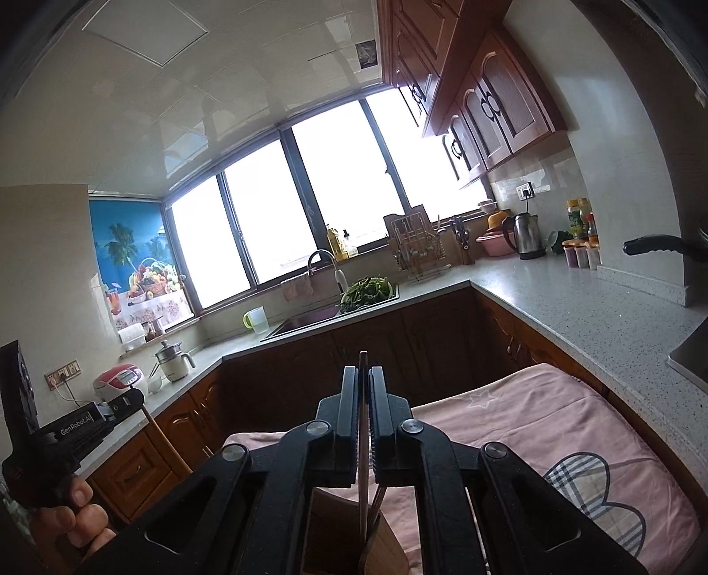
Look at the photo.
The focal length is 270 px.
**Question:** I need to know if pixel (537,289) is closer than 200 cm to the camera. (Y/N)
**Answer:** Y.

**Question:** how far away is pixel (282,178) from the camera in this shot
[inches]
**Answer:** 73.6 in.

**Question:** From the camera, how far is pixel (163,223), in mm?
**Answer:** 1921 mm.

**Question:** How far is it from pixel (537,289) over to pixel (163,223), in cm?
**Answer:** 270.9 cm.

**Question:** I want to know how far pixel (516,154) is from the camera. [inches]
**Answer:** 30.1 in.

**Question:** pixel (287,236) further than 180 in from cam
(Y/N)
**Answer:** N.

